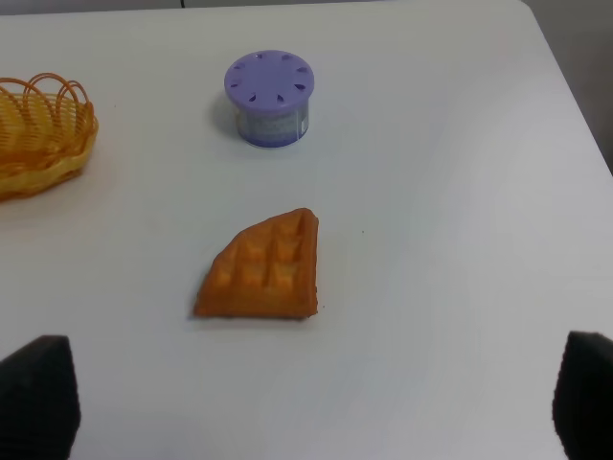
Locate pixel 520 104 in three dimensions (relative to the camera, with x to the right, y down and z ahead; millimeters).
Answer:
(207, -123, 555)

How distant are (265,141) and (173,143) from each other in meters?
0.086

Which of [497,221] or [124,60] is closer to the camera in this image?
[497,221]

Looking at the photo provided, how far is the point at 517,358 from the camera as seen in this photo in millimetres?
397

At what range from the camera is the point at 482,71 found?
1.923ft

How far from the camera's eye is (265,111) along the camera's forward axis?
478 millimetres

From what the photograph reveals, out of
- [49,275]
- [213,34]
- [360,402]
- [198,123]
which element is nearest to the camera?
[360,402]

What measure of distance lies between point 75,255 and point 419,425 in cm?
28.5

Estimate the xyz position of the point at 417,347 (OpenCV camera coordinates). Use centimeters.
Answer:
(7.9, 7.9, 40.2)

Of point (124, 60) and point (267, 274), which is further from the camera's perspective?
point (124, 60)

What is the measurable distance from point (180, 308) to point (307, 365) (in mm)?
103

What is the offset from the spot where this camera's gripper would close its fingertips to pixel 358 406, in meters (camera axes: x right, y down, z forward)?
(0.031, 0.082, 0.257)

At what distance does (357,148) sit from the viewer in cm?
52.2

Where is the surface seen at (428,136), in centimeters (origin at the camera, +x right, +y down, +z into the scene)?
(11.4, -8.9, 52.9)

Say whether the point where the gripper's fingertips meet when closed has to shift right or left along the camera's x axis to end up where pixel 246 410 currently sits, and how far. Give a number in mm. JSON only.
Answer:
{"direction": "left", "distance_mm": 42}

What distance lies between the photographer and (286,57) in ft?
1.688

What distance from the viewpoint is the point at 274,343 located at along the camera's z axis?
405mm

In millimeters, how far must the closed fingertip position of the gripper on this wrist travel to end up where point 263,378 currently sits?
279

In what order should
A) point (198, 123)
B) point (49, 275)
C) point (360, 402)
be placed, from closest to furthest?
point (360, 402) < point (49, 275) < point (198, 123)

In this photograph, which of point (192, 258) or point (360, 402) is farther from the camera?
point (192, 258)

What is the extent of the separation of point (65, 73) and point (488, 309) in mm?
464

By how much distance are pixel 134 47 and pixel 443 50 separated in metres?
0.325

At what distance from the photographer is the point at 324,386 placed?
385mm

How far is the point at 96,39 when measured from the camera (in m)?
0.622

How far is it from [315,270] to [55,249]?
0.208m

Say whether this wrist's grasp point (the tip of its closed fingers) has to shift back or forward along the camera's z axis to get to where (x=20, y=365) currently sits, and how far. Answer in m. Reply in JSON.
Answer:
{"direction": "back", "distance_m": 0.020}

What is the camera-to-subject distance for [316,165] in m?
0.509
